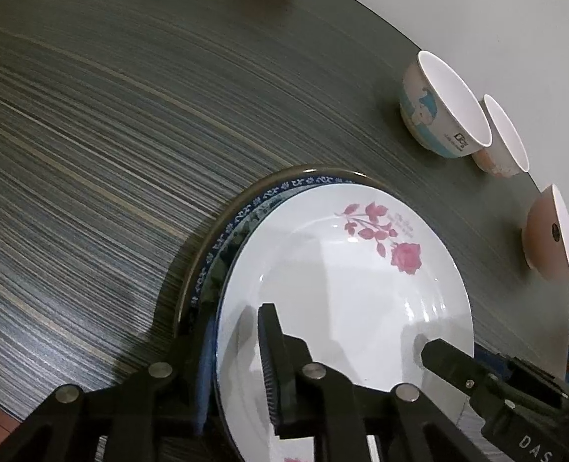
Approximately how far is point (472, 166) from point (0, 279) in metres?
0.455

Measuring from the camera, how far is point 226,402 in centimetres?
9.5

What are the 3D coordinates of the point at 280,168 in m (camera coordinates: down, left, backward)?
(-0.039, 0.002, -0.192)

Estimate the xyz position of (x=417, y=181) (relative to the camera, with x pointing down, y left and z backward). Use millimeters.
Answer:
(-44, -122, -258)

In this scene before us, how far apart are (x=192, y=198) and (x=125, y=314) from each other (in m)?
0.071

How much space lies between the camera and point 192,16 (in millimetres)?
206

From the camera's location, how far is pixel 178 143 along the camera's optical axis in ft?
0.543

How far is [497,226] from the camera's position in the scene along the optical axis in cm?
32.4

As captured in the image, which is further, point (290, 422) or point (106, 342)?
point (106, 342)

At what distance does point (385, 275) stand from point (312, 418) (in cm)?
11.9

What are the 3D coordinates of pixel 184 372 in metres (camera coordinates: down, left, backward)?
(0.039, 0.026, -0.074)

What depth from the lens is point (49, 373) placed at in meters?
0.100

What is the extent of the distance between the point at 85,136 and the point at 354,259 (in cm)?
16.5

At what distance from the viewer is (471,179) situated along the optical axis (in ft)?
1.049

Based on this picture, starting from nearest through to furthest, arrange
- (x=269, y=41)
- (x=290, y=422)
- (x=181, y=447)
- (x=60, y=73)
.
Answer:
1. (x=290, y=422)
2. (x=181, y=447)
3. (x=60, y=73)
4. (x=269, y=41)

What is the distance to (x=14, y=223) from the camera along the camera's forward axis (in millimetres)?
110

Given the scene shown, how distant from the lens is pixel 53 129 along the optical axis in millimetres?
131

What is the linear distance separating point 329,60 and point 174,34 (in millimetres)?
146

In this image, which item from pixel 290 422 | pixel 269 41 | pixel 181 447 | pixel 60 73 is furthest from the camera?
pixel 269 41

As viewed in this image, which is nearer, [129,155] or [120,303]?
[120,303]

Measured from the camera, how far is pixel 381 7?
1.193 feet

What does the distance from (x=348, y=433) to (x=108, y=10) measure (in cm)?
29.7

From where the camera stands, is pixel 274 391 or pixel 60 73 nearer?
pixel 274 391
